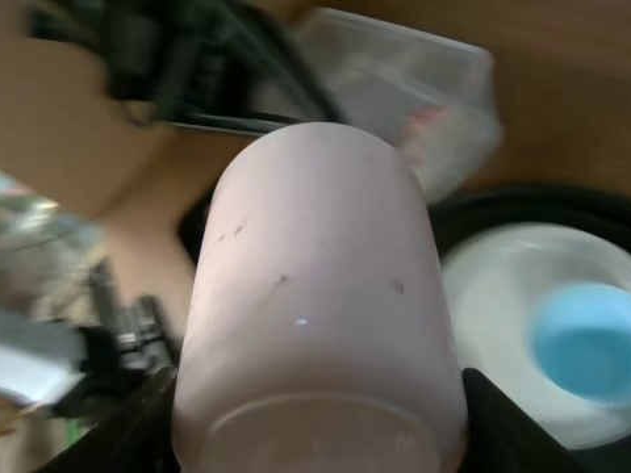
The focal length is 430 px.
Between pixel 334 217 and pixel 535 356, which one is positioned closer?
pixel 334 217

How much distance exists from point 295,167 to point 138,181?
34.63 inches

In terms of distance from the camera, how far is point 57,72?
0.742 m

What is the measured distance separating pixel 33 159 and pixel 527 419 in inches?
36.99

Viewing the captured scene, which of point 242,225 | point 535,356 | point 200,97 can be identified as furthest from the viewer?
point 535,356

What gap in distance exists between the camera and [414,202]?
4.10 inches

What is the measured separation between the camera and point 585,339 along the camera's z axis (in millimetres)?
297

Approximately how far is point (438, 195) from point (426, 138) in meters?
0.086

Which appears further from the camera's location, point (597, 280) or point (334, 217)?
point (597, 280)

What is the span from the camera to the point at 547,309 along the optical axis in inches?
11.74

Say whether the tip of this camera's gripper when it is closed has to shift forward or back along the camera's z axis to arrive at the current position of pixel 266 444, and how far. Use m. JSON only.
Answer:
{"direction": "back", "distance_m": 0.023}

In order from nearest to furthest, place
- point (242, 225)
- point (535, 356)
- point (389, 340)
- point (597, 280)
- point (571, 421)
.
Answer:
point (389, 340) < point (242, 225) < point (535, 356) < point (571, 421) < point (597, 280)

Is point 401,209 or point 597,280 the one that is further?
point 597,280

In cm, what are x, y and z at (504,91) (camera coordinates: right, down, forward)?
(22.8, -17.5, 51.7)

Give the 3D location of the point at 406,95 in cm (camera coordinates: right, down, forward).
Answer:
(12.7, -19.7, 59.6)

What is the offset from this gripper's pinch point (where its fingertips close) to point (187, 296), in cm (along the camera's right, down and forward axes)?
(-18.9, 5.5, 53.8)

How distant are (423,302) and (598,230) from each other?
0.379 m

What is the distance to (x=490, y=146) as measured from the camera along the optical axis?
48.6cm

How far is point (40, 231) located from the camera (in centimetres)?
249.3

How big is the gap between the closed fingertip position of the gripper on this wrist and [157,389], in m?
0.032

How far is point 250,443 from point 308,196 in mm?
49

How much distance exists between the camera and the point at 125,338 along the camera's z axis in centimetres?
61.2

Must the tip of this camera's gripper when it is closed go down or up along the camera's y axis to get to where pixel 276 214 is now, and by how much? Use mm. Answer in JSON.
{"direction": "up", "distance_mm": 39}

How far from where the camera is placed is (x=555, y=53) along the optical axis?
0.505m

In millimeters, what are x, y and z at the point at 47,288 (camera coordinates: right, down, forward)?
(-1553, 301, 2430)

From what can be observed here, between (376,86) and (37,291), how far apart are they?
8.279 ft

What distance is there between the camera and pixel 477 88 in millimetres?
424
